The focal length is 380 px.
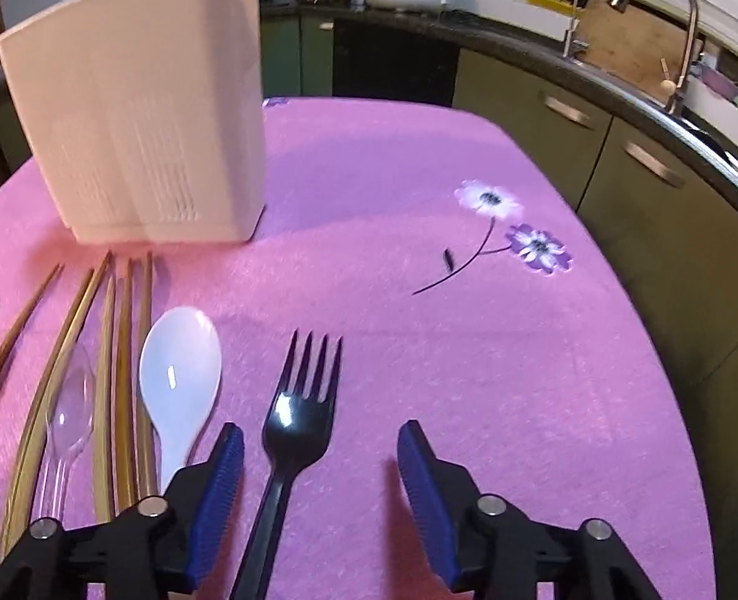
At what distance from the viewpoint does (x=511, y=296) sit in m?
0.20

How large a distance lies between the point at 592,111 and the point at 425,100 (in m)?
0.49

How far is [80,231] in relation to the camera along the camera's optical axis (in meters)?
0.20

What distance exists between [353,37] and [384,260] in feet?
3.92

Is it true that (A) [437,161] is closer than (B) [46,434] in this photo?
No

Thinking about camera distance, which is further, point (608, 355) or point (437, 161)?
point (437, 161)

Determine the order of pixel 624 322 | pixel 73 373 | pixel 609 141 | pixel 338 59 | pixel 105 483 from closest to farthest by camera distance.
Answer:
pixel 105 483, pixel 73 373, pixel 624 322, pixel 609 141, pixel 338 59

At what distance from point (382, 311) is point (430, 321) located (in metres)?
0.02

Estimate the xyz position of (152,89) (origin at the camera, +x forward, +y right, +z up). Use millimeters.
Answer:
(135, -93, 100)

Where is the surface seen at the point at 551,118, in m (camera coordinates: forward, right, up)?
(0.639, 0.371, 0.365)

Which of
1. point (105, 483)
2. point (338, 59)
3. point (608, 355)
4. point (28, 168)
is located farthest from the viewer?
point (338, 59)

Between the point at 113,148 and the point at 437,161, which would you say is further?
the point at 437,161

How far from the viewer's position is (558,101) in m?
0.60

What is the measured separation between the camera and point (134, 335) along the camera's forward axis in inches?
6.30

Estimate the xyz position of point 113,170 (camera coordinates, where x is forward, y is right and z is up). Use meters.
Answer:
(0.166, -0.135, 0.075)

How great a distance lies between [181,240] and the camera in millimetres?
207

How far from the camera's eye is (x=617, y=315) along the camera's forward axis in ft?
0.68

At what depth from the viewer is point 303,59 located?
136.6cm

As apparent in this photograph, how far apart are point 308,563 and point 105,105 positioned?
21.8 centimetres

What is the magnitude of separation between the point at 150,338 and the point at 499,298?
177mm

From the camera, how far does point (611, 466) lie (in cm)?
14.0

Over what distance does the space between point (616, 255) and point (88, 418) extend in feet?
2.58

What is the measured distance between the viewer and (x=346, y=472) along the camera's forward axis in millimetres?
130
